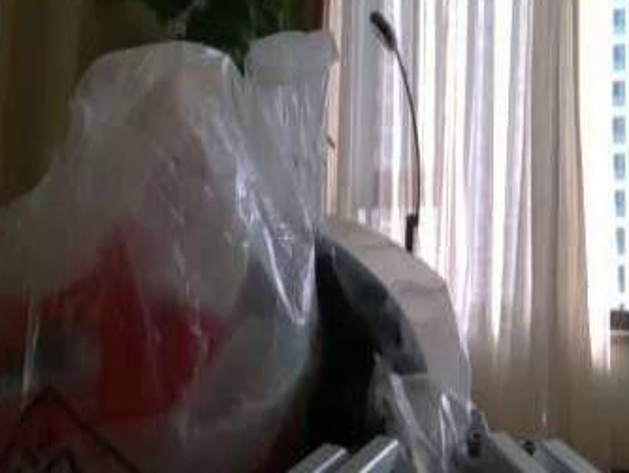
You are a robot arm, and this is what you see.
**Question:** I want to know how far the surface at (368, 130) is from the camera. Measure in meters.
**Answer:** 2.76 metres

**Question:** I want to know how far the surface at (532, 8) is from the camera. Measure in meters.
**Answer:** 2.39 metres

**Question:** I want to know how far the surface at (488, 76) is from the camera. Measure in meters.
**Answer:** 2.48 metres

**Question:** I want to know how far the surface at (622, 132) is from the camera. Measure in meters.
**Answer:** 2.35 metres

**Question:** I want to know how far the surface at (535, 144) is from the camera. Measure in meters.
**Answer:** 2.32 metres

